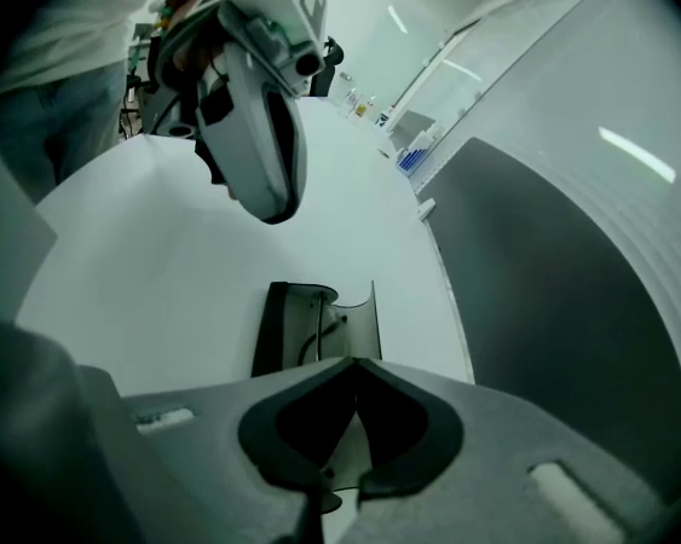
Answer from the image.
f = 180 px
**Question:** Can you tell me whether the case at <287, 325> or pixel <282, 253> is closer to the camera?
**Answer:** The case at <287, 325>.

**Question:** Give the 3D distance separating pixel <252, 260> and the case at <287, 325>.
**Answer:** ~0.071 m.

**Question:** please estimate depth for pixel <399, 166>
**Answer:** ~0.627 m.

